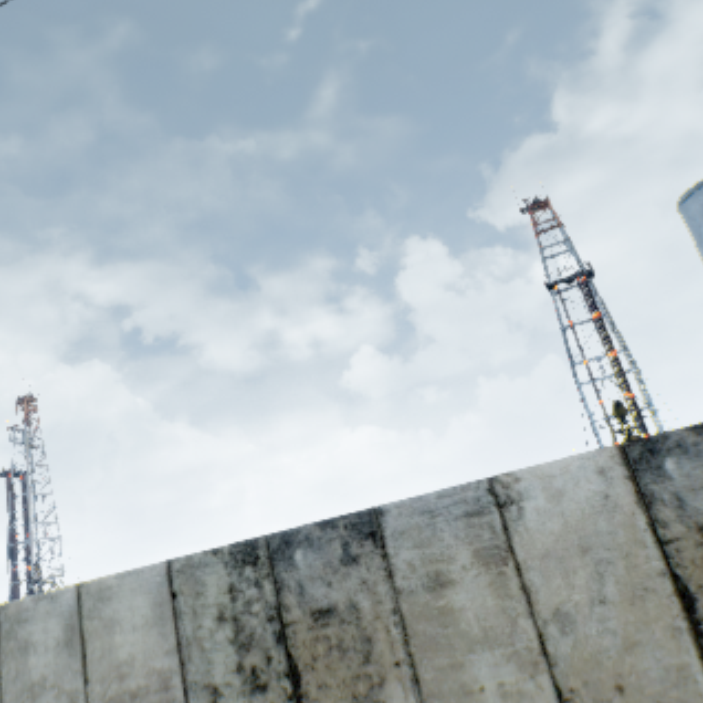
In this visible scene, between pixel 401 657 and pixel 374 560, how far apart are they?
2.90 ft

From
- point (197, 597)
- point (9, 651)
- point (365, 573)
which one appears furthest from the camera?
point (9, 651)

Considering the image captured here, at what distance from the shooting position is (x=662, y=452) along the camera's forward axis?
6741 millimetres

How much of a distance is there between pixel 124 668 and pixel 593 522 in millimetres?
5164

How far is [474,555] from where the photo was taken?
23.2 ft

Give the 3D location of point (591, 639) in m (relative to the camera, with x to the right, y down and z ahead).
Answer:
(2.06, 2.47, 6.64)

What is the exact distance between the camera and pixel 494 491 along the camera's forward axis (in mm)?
7118

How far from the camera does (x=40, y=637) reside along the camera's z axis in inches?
328

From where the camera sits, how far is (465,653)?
6931 mm

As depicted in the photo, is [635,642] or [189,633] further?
[189,633]

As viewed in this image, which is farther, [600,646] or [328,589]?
[328,589]

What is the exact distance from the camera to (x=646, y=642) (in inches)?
256

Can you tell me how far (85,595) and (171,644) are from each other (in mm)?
1253

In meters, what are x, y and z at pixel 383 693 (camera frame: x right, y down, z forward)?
(0.26, 3.18, 7.08)

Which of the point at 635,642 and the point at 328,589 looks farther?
the point at 328,589

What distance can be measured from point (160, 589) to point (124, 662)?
84 centimetres

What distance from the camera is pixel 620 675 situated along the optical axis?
6.53 m

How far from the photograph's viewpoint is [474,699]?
22.4 feet

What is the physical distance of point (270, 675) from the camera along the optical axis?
7443 millimetres

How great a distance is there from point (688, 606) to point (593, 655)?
904 millimetres

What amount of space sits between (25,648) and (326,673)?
3715 mm

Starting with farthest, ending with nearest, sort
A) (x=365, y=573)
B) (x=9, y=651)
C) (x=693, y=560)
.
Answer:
(x=9, y=651), (x=365, y=573), (x=693, y=560)

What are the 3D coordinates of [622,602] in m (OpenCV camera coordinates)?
(2.33, 2.15, 6.62)
